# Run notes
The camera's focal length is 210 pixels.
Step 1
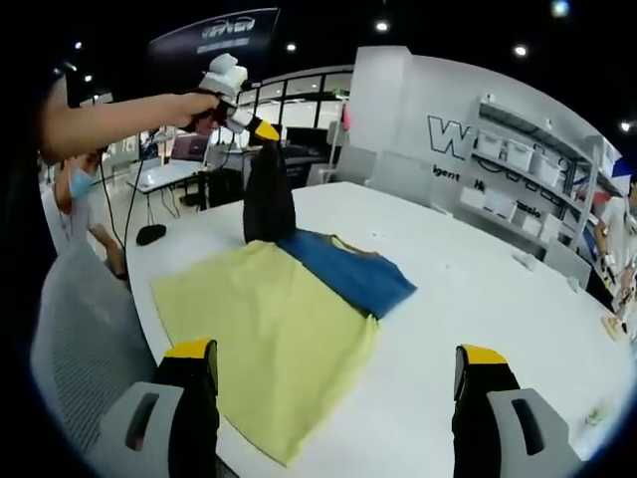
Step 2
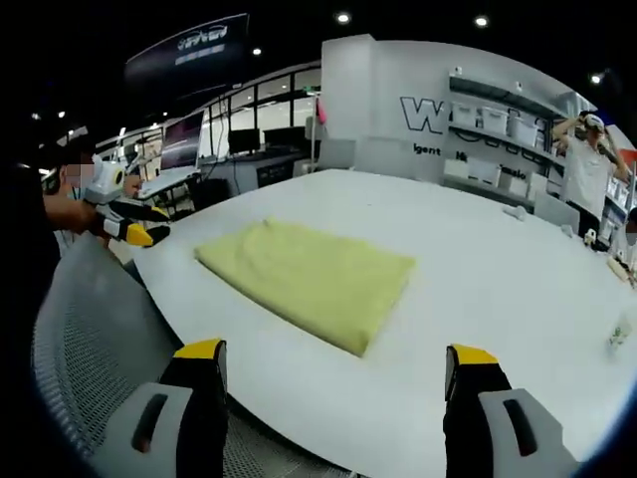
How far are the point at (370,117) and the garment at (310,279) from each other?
265.0 cm
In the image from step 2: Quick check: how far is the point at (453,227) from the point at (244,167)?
228.8 cm
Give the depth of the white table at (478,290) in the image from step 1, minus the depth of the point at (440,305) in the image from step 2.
15.6 cm
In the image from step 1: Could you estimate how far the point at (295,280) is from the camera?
37.6 cm
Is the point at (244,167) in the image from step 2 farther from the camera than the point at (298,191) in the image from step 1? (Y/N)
Y
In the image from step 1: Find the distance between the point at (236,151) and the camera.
242.6 cm
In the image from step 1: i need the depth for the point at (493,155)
143.1 cm
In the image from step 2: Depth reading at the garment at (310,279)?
31.2 cm
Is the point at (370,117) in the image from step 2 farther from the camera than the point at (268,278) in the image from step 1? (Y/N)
Y
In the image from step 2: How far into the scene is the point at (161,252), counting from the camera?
37.9 cm
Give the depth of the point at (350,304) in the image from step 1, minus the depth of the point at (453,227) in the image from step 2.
-16.2 cm
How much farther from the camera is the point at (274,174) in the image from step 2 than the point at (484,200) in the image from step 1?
73.0 cm
